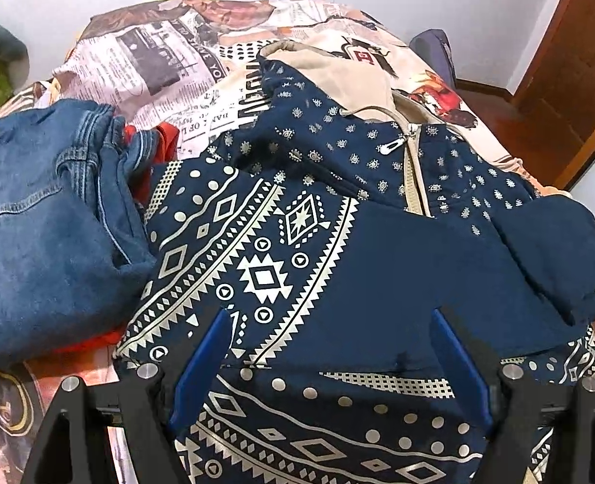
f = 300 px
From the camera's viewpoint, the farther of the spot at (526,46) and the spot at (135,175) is the spot at (526,46).
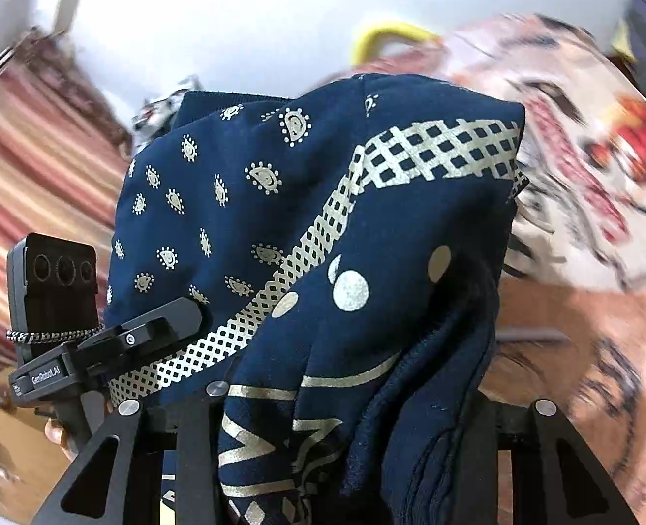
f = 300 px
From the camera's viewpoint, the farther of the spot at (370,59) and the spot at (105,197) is the spot at (105,197).
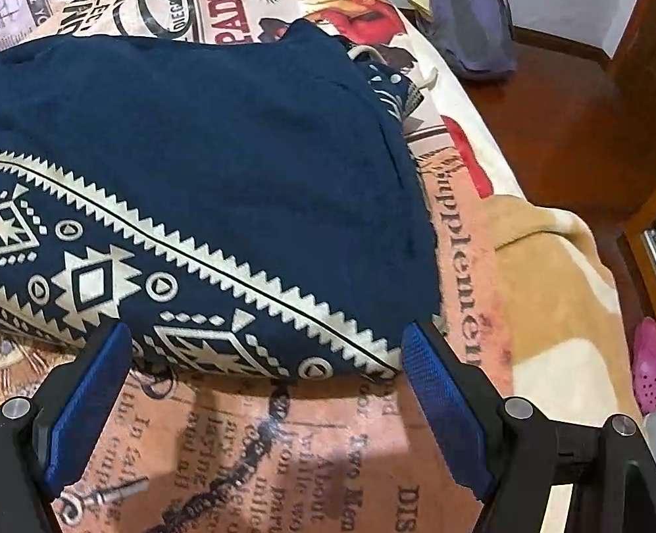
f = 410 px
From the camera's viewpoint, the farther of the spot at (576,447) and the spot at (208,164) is the spot at (208,164).
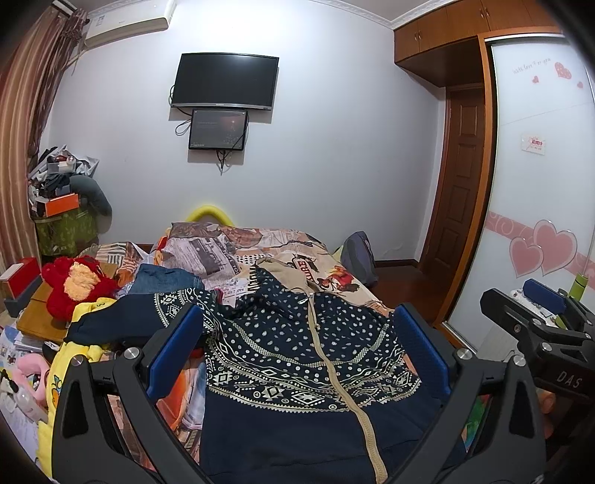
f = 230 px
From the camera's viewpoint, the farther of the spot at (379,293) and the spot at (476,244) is the spot at (379,293).
